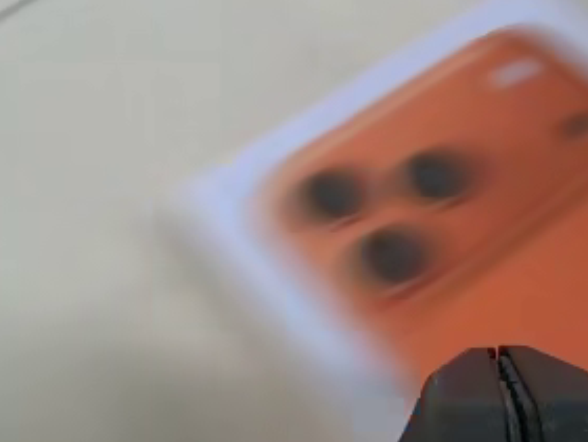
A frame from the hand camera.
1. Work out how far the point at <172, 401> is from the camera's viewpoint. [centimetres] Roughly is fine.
17
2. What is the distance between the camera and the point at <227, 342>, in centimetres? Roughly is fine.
18
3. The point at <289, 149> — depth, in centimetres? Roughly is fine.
21
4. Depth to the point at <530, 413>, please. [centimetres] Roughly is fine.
7
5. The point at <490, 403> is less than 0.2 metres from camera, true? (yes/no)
Yes.
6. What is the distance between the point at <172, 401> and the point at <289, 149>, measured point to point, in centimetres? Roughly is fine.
7
